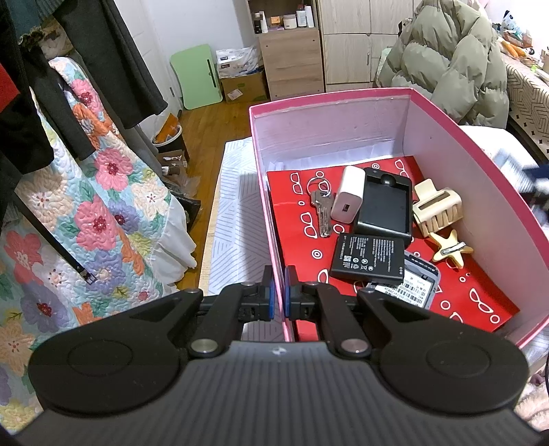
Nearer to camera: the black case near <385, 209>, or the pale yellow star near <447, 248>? the pale yellow star
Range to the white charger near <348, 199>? approx. 22.4 cm
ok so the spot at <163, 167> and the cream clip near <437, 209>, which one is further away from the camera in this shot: the spot at <163, 167>
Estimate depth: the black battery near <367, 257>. approx. 20.7 cm
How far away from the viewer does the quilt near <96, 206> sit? approx. 57.1 cm
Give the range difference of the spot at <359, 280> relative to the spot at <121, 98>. approx. -47.4 cm
